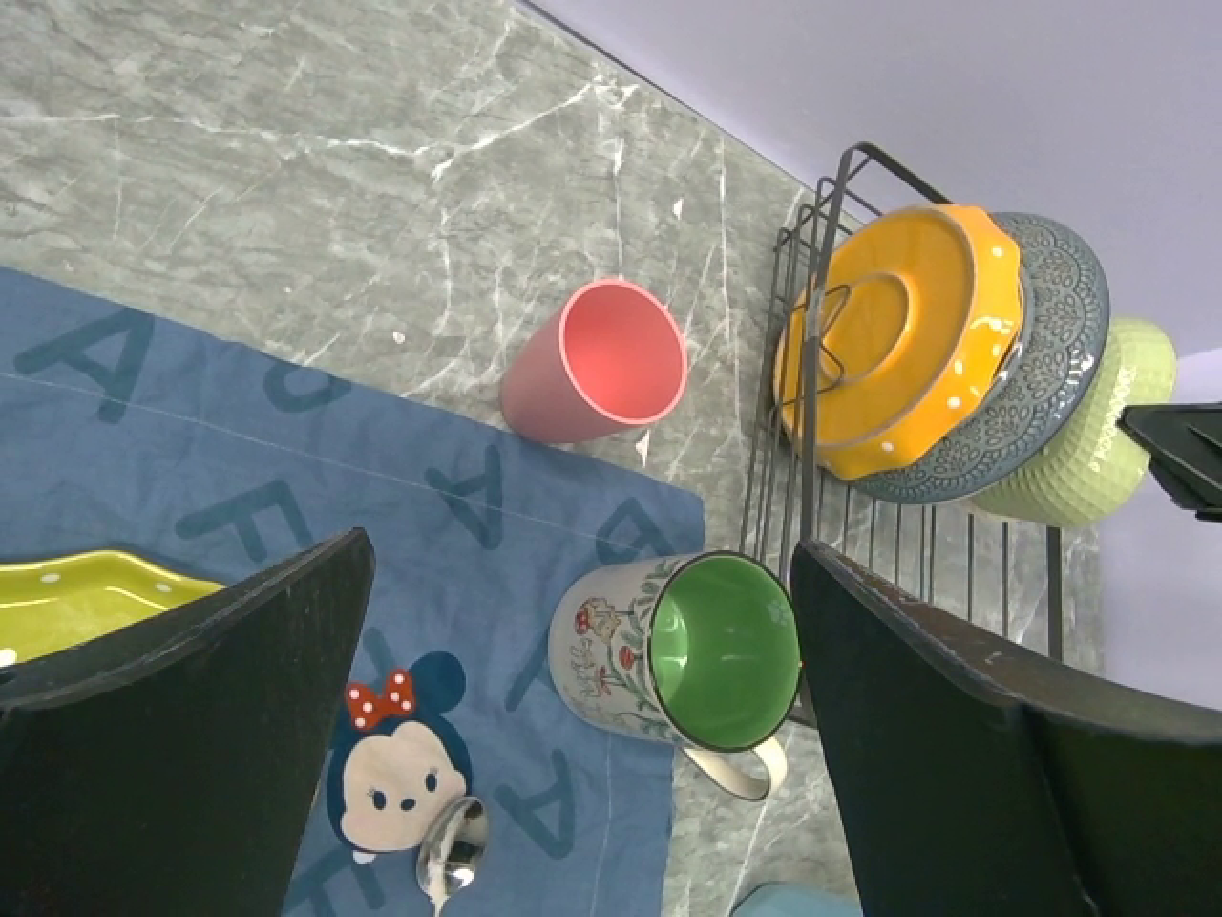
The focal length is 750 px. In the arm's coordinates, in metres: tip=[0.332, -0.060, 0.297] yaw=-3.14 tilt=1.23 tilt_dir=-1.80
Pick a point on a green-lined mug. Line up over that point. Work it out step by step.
Green-lined mug: pixel (673, 650)
Spot straight below the gripper: (301, 625)
Gap right in the picture ≈ 0.219 m
Gap up in the picture ≈ -0.005 m
Picture right, in the arm's axes = (cos(yaw), sin(yaw)) = (cos(-3.14), sin(-3.14)) = (-1.000, -0.002)
Picture up, in the arm's axes = (-sin(yaw), cos(yaw)) = (0.002, -1.000)
Move = gap right × picture right + gap up × picture up = 0.219 × (-1.000, -0.002) + (-0.005) × (0.002, -1.000) = (-0.219, 0.005) m
Target = tip + move = (0.332, -0.060) + (-0.219, 0.005) = (0.113, -0.055) m
Distance to move = √((-0.219)² + 0.005²) = 0.219 m
Lined up before moving (within 0.02 m)? 0.219 ≥ 0.02, so no
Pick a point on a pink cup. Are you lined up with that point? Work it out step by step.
Pink cup: pixel (600, 371)
Spot straight below the gripper: (301, 625)
Gap right in the picture ≈ 0.143 m
Gap up in the picture ≈ 0.154 m
Picture right, in the arm's axes = (cos(yaw), sin(yaw)) = (cos(-3.14), sin(-3.14)) = (-1.000, -0.002)
Picture up, in the arm's axes = (-sin(yaw), cos(yaw)) = (0.002, -1.000)
Move = gap right × picture right + gap up × picture up = 0.143 × (-1.000, -0.002) + 0.154 × (0.002, -1.000) = (-0.143, -0.154) m
Target = tip + move = (0.332, -0.060) + (-0.143, -0.154) = (0.189, -0.214) m
Distance to move = √((-0.143)² + (-0.154)²) = 0.210 m
Lined up (within 0.02 m)? 0.210 ≥ 0.02, so no
